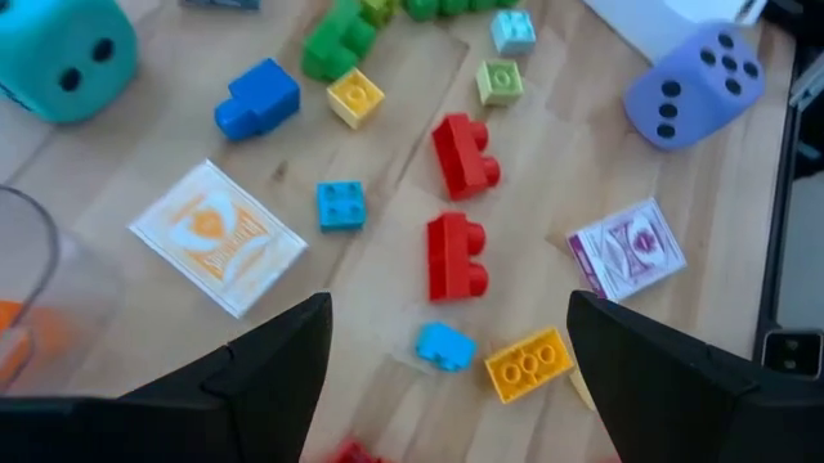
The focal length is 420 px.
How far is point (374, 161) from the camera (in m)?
0.336
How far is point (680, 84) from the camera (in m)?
0.362
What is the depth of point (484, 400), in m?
0.310
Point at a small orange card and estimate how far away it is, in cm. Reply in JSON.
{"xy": [207, 226], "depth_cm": 27.3}
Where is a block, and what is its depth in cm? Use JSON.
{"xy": [528, 364], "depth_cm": 31.1}
